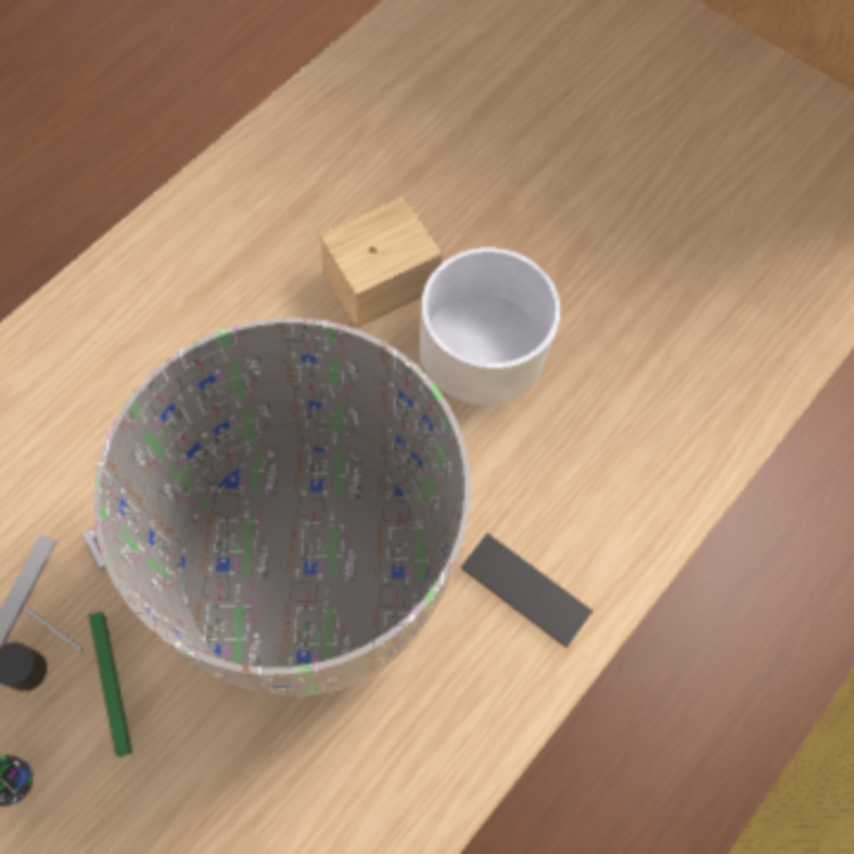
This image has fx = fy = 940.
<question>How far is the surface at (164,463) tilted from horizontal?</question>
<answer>86 deg</answer>
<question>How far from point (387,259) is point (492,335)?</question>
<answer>106 mm</answer>
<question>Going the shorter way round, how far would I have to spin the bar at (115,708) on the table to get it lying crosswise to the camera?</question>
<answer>71 deg</answer>
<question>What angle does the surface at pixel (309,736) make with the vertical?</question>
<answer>90 deg</answer>
